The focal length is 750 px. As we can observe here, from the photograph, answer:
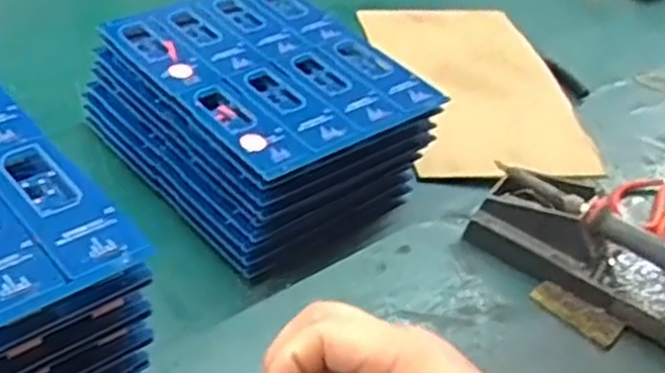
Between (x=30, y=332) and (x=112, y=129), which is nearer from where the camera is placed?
(x=30, y=332)

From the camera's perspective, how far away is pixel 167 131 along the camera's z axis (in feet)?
1.613

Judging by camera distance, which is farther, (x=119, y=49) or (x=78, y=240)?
(x=119, y=49)

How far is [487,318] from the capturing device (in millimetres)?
498

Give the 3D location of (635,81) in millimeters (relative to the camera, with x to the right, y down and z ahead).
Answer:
(288, -99, 788)

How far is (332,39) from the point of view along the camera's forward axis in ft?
1.849

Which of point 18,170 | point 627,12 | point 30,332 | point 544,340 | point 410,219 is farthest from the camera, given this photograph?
point 627,12

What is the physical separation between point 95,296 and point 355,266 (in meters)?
0.226

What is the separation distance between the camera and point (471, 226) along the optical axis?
0.548 metres

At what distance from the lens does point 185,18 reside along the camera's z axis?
21.71 inches

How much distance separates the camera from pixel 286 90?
0.507 meters

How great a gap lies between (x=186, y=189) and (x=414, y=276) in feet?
0.533

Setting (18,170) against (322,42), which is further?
(322,42)

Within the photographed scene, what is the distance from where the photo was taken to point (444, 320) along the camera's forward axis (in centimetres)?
48.8

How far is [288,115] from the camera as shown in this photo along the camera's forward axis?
0.486 m

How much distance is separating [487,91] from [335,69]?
0.219 metres

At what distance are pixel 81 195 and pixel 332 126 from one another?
0.631 feet

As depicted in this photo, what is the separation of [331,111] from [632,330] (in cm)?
24.1

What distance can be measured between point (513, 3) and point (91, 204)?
0.741m

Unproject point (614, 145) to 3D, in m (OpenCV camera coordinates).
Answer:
(0.240, -0.033, 0.697)

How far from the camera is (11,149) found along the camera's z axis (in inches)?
13.55

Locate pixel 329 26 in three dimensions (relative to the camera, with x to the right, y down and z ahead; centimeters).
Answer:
(-0.5, -11.8, 57.7)

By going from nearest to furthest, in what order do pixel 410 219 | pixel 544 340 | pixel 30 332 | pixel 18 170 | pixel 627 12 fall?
pixel 30 332 < pixel 18 170 < pixel 544 340 < pixel 410 219 < pixel 627 12
